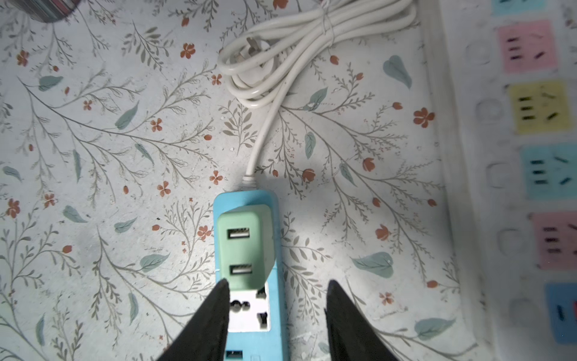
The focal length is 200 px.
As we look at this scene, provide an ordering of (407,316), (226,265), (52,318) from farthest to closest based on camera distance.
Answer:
(52,318)
(407,316)
(226,265)

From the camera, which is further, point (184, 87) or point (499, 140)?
point (184, 87)

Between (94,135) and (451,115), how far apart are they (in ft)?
1.10

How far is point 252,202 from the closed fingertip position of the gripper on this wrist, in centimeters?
7.3

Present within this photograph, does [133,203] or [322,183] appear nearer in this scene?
[322,183]

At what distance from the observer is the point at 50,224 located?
0.702 ft

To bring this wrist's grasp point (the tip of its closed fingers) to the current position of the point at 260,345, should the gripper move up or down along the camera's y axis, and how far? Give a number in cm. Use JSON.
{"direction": "down", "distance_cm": 6.6}

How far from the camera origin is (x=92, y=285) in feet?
0.66

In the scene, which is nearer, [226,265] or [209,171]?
[226,265]

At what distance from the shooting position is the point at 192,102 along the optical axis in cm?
20.6

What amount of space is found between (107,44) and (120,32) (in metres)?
0.02

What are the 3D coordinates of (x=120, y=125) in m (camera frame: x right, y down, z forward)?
(-0.166, -0.050, 0.214)

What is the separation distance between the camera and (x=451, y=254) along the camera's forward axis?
0.541 feet

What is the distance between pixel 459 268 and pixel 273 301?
0.484ft

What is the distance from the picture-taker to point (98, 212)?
0.21 metres

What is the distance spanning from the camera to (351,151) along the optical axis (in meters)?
0.18

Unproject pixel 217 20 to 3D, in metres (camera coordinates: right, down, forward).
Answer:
(-0.063, -0.151, 0.211)

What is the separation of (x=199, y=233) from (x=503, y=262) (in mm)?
232

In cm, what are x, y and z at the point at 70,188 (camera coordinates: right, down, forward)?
(-22.0, 1.3, 21.5)

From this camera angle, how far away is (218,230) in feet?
0.37

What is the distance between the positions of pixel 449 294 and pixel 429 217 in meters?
0.06

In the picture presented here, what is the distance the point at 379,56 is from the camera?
187mm

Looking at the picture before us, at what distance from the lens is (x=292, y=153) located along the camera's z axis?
0.19 metres

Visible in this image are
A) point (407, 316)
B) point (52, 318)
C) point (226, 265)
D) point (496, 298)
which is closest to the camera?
point (226, 265)

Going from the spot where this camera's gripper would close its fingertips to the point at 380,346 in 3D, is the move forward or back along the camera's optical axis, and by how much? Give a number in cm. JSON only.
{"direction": "back", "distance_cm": 3.6}

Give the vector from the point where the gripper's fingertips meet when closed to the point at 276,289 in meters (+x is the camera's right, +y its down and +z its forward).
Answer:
(0.000, 0.029, 0.056)

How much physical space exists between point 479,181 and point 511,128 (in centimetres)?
4.1
